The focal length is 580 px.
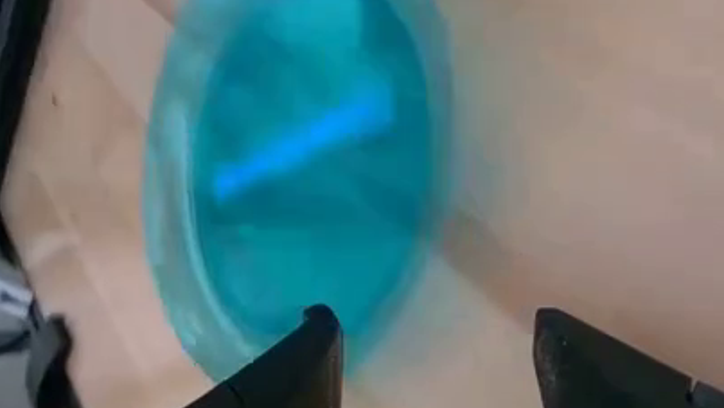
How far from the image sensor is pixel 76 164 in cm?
33.9

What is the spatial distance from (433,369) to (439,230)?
0.121ft

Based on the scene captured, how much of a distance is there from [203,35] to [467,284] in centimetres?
16.1

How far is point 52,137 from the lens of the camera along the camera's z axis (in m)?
0.368

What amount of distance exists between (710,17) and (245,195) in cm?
15.0

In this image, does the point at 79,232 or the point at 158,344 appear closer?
the point at 158,344

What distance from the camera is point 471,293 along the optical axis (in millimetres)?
147

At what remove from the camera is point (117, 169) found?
0.985 ft

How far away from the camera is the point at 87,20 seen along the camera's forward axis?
1.149ft

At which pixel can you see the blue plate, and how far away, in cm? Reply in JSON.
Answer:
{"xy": [293, 157], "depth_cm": 19.4}

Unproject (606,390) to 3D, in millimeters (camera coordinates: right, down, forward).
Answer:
(33, 26, 76)

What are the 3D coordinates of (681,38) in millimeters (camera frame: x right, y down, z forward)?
(67, -35, 119)

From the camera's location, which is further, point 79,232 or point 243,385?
point 79,232

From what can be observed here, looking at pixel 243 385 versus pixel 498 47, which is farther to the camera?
pixel 498 47

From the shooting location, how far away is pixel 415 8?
0.170 meters

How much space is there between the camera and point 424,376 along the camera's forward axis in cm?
15.4

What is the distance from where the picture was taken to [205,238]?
0.735 feet

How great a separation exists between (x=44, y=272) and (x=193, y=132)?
0.183m
